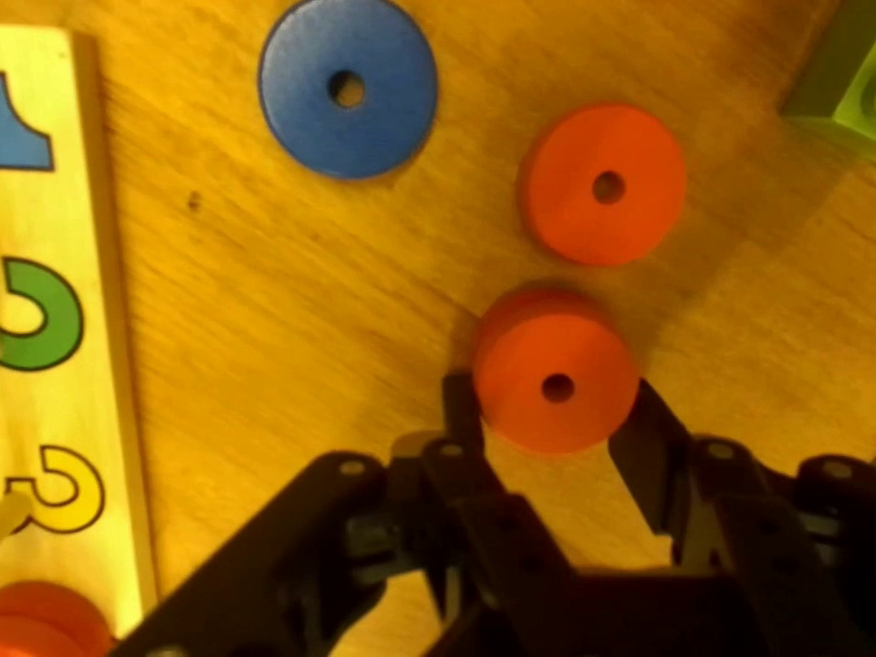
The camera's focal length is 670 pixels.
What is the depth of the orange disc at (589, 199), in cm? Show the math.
True size: about 3.5 cm
Edges: (545, 244), (664, 126)
Size in pixels = sqrt((664 - 545)^2 + (244 - 126)^2) = 168 px
Distance from the camera = focal length * true size / size in pixels = 670 * 3.5 / 168 = 14.0 cm
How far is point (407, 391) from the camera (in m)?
0.172
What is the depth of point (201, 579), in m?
0.091
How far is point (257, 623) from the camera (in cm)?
8.4
